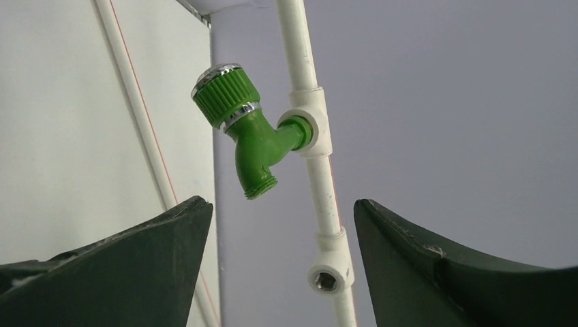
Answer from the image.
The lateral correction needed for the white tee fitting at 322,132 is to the right.
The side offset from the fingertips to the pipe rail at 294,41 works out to one centimetre to the right.
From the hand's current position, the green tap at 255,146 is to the left.
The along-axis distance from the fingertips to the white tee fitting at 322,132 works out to ten centimetres.
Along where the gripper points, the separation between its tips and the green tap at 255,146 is four centimetres.
